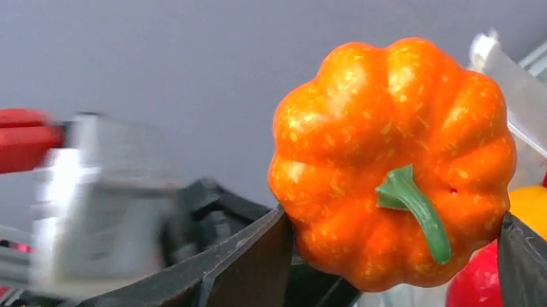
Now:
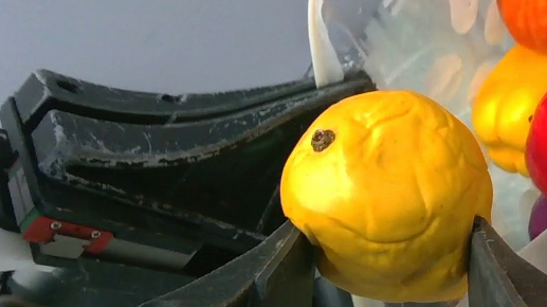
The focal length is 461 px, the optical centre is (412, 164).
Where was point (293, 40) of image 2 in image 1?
hidden
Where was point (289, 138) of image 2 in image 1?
hidden
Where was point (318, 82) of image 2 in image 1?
hidden
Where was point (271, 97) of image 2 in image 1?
moved
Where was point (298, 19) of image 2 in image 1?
hidden
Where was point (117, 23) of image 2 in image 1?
[190, 112]
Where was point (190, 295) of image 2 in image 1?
on the gripper
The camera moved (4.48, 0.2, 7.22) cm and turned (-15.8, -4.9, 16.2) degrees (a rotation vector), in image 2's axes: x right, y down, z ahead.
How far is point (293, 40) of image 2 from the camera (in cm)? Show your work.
In image 1: hidden, so can't triangulate
Depth by eye ≈ 52.5 cm
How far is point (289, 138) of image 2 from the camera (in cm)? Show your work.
In image 1: hidden, so can't triangulate
Depth by eye ≈ 18.2 cm
